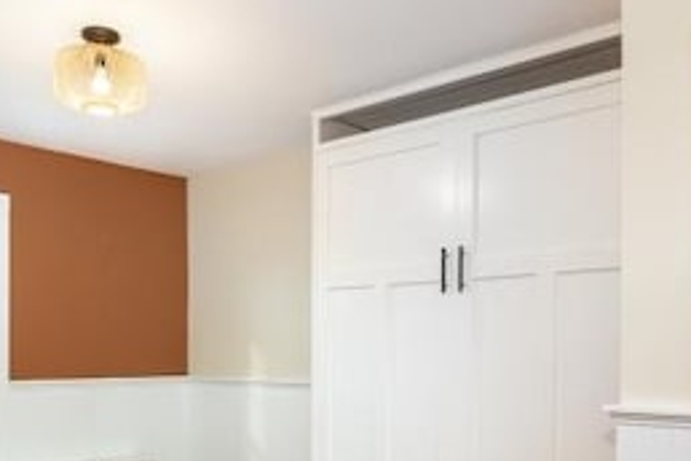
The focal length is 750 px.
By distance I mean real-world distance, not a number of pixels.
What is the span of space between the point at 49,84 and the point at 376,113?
5.17 feet

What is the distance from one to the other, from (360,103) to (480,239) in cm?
99

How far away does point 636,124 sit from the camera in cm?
238

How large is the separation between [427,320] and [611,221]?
901mm

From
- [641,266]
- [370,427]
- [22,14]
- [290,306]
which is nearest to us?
[641,266]

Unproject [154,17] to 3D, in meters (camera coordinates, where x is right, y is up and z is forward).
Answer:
(-0.71, 0.76, 2.93)

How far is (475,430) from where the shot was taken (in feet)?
10.3

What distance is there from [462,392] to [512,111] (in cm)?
119

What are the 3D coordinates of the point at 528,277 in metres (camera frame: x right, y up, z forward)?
(0.74, -0.21, 3.08)

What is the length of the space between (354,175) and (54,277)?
6.66 ft

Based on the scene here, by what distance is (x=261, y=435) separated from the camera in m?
4.66

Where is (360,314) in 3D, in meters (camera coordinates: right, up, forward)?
(0.07, -0.42, 3.63)

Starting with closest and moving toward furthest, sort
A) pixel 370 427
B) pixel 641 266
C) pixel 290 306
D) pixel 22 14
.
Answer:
1. pixel 641 266
2. pixel 22 14
3. pixel 370 427
4. pixel 290 306

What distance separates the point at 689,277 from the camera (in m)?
2.19

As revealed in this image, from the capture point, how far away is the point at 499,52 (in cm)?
331

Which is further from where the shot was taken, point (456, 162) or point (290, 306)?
point (290, 306)

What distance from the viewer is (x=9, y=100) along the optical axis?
376 centimetres

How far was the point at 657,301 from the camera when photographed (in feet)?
7.38

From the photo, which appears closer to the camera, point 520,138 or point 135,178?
point 520,138

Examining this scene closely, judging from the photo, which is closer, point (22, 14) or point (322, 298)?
point (22, 14)

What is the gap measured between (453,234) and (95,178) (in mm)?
2548

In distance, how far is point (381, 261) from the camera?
3.57m

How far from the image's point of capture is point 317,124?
155 inches
